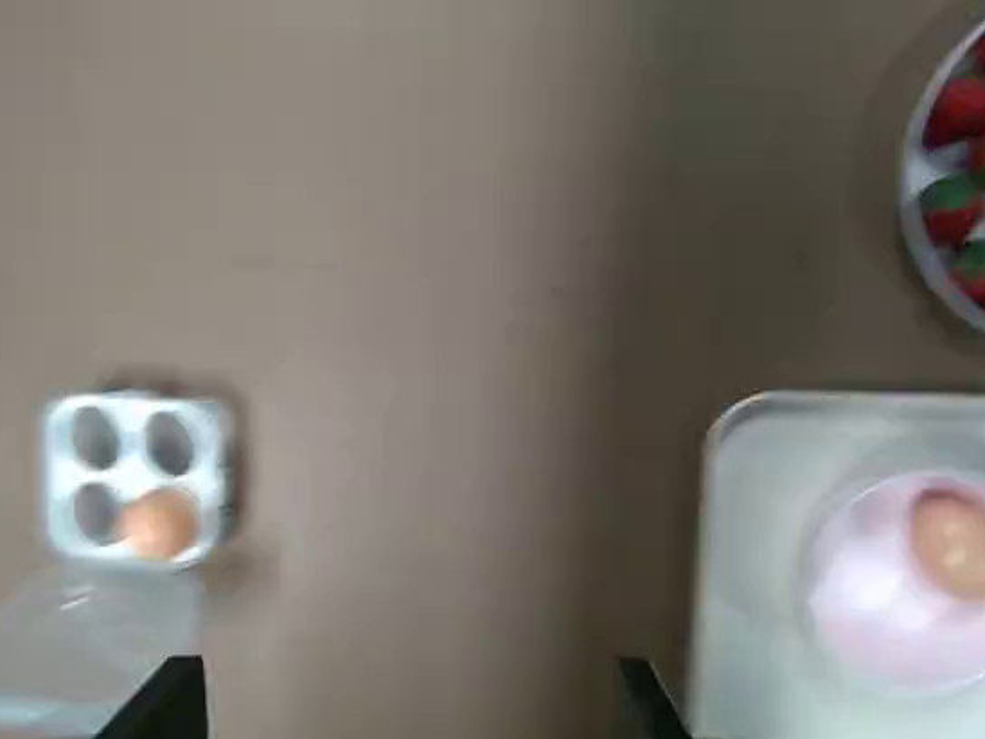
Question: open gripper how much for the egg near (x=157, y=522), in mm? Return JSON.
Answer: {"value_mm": 42}

